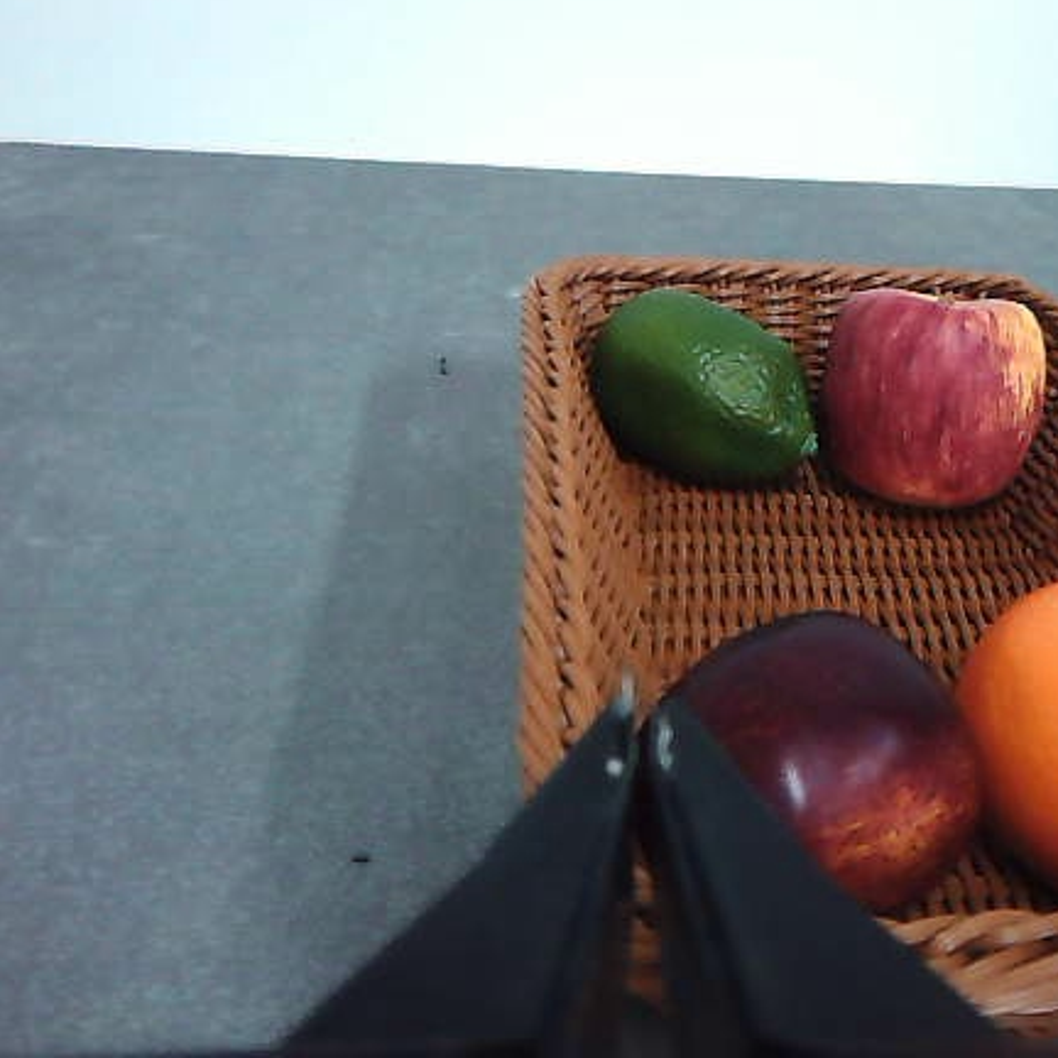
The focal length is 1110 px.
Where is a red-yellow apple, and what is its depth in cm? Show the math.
Position in the image: (934, 383)
Opposite edges: (823, 389), (1042, 410)
Size in the image = √((1042 − 823)² + (410 − 389)²) = 220 px
Real size ≈ 6.8 cm
Distance = focal length × real size ÷ size in the image = 1110 × 6.8 ÷ 220 = 34.3 cm
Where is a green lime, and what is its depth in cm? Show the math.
Position in the image: (701, 390)
Opposite edges: (599, 340), (814, 448)
Size in the image = √((814 − 599)² + (448 − 340)²) = 241 px
Real size ≈ 8.0 cm
Distance = focal length × real size ÷ size in the image = 1110 × 8.0 ÷ 241 = 36.8 cm
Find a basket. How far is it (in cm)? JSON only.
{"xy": [647, 566], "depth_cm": 34.0}
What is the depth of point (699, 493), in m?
0.38
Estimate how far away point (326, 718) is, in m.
0.29
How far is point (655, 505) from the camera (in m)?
0.37
